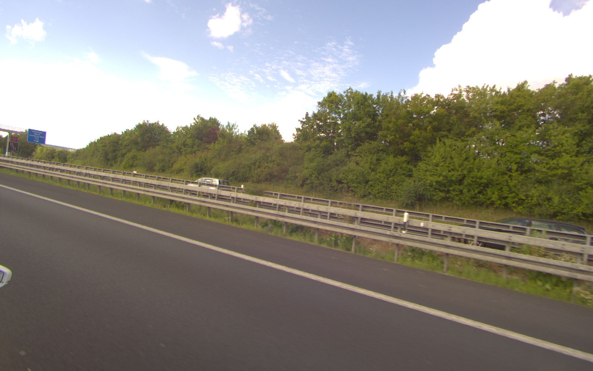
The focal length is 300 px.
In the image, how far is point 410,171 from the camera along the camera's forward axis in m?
31.6

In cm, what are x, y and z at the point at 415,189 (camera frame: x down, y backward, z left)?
(-37, -2795, -1075)

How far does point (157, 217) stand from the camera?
35.3ft

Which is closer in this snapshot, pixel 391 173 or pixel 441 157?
pixel 441 157

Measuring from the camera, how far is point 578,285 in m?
6.89

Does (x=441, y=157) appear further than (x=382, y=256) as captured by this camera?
Yes

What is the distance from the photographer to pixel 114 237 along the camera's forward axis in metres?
6.75

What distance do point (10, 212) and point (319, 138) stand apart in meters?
33.7

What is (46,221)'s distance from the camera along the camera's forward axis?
7.54 meters

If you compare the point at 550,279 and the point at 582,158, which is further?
the point at 582,158

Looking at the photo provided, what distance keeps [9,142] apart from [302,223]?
3615 inches

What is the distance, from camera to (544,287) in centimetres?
688

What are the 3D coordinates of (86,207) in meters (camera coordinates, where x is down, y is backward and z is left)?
(0.47, -10.97, 7.61)

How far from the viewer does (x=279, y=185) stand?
128 feet

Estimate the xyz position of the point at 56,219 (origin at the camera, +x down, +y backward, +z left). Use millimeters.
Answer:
(643, -8064, 6391)

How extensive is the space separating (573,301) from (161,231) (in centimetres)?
994

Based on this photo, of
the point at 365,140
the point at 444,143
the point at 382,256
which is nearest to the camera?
the point at 382,256

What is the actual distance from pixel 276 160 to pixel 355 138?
39.4 ft

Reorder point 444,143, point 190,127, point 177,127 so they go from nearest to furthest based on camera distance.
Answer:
point 444,143
point 190,127
point 177,127

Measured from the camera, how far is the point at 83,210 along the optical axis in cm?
1013

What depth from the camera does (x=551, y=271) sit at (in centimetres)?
689

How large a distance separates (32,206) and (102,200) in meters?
4.35

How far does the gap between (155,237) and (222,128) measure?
4940 cm
